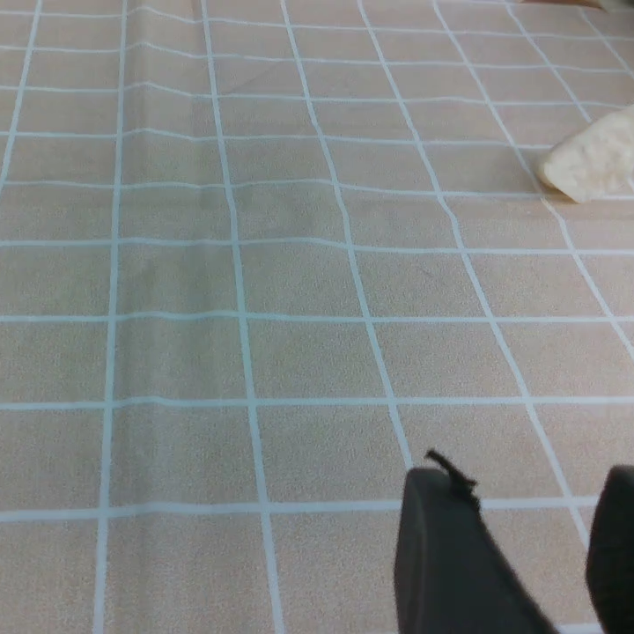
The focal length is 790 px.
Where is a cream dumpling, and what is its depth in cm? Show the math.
Pixel: (597, 157)
Endpoints: (585, 129), (619, 187)
Span in pixels = sqrt((619 - 585)^2 + (187 - 129)^2) = 67 px
Actual span ≈ 3.2 cm
Distance from the camera = focal length * actual span / span in pixels = 790 * 3.2 / 67 = 37.7 cm
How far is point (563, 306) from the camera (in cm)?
30.8
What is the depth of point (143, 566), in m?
0.22
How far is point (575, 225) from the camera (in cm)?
34.5
